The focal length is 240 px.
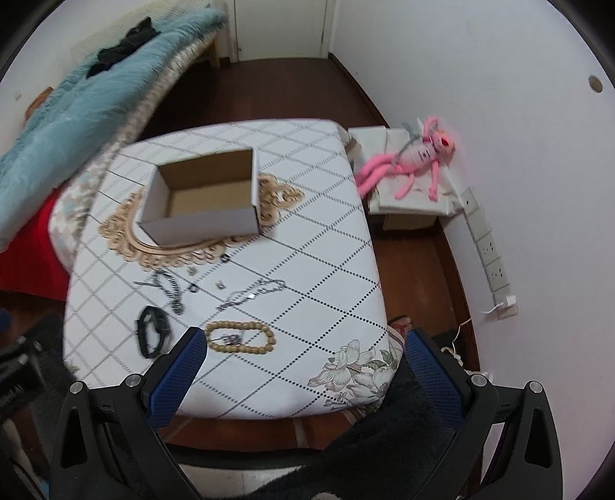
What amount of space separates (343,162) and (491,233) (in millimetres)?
524

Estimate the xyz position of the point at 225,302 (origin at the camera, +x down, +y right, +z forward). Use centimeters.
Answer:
(5.5, -10.8, 30.4)

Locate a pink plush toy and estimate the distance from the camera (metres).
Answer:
(415,158), 0.716 metres

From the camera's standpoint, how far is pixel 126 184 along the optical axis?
0.377 meters

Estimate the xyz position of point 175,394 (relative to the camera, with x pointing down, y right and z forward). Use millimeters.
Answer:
(51, -50, 71)

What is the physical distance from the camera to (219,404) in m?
0.249

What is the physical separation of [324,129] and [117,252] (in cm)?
48.4

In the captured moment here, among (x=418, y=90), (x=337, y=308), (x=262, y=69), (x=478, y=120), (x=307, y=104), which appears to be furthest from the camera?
(x=262, y=69)

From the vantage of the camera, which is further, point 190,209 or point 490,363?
point 490,363

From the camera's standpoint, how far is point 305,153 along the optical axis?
42.6 centimetres

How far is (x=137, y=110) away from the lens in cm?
51.0

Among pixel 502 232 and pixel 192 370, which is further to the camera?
pixel 502 232

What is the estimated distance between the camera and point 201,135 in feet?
1.442

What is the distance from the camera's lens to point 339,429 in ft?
1.961

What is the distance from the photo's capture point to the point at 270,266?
12.98 inches

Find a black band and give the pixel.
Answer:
[153,335]

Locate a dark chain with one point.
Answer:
[169,287]

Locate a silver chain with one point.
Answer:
(254, 294)

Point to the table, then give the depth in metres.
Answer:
(327, 250), 0.346 metres

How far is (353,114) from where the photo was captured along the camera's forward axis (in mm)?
1228

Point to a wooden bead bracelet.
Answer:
[240,339]

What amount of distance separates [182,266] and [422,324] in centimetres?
76.1

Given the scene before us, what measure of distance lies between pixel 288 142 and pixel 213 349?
39.9 centimetres
